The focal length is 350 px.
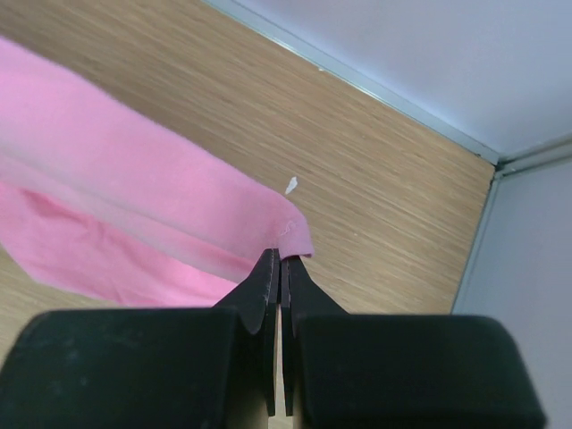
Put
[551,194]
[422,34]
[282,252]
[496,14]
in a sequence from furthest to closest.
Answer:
1. [551,194]
2. [422,34]
3. [496,14]
4. [282,252]

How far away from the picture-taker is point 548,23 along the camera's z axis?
0.369 meters

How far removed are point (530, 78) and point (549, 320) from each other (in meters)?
0.305

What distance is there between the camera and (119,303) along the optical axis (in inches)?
17.10

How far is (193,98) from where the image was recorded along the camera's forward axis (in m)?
0.484

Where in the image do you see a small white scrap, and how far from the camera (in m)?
(290, 185), 0.499 m

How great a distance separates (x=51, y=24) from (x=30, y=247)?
29.1cm

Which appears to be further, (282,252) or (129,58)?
(129,58)

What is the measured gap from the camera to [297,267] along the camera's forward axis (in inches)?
4.67

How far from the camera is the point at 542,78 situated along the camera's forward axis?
43.3 centimetres

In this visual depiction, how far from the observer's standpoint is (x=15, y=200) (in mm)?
402

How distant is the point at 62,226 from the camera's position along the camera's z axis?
415 mm

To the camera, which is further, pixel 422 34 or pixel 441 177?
pixel 441 177

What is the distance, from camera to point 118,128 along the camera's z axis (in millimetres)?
210

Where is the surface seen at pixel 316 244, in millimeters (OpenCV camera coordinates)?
(42, 43, 495)

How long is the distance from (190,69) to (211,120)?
0.079 meters

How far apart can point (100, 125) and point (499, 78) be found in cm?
48.4

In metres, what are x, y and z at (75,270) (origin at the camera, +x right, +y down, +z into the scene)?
(-0.258, 0.068, 0.423)
